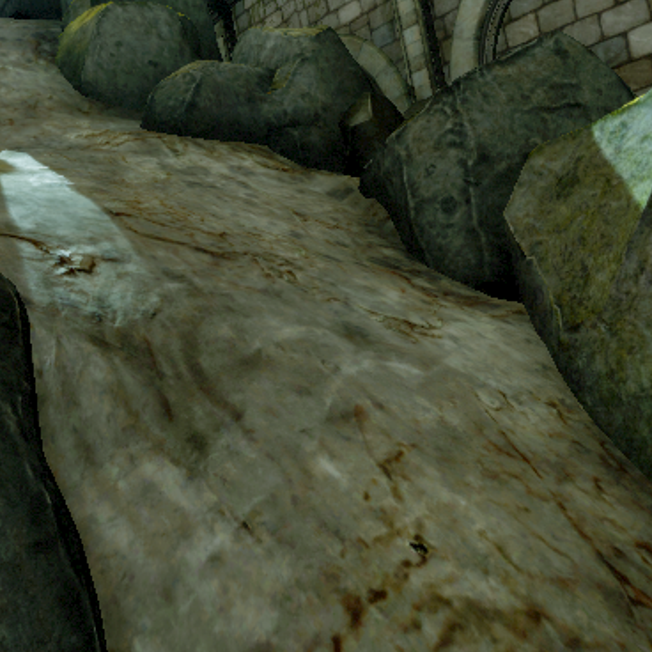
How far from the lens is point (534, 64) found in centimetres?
603

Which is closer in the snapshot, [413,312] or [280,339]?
[280,339]

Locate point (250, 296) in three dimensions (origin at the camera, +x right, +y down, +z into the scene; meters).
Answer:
(-0.53, -0.23, 3.94)

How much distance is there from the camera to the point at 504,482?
10.1 ft

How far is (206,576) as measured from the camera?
244 centimetres

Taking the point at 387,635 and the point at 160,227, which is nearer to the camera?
the point at 387,635

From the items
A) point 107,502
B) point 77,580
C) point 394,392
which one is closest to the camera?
point 77,580

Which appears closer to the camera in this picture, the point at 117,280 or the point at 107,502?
the point at 107,502

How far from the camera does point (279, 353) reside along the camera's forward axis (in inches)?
137

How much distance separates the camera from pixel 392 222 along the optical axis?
270 inches

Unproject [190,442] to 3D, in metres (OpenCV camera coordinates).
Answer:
(-0.67, 0.54, 2.88)

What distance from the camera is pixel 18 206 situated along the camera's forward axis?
4159mm

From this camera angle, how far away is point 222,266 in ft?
13.8

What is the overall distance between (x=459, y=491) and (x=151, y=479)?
4.80ft

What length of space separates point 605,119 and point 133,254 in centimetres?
362

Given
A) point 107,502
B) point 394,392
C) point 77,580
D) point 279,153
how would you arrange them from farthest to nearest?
point 279,153 > point 394,392 > point 107,502 > point 77,580

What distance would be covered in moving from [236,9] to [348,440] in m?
12.8

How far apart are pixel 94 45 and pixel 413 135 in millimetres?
6572

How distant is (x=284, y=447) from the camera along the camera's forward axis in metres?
2.95

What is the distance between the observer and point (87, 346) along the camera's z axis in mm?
3069

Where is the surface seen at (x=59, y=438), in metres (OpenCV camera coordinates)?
(-1.27, 0.51, 2.74)

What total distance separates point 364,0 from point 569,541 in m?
10.3

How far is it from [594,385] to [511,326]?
99cm
